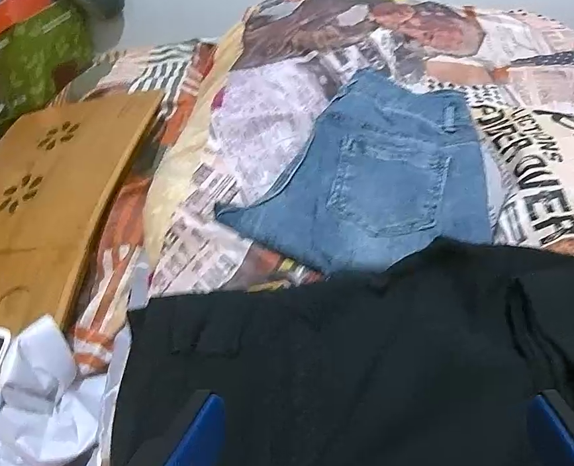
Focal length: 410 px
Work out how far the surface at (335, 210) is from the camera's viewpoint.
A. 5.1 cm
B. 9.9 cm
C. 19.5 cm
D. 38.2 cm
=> D
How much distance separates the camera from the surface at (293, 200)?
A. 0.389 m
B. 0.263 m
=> A
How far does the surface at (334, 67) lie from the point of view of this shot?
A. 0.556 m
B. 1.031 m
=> A
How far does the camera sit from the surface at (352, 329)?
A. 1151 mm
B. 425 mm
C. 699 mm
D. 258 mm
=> D
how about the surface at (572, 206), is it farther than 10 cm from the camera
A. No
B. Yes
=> B
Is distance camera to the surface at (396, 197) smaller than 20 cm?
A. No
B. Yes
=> A
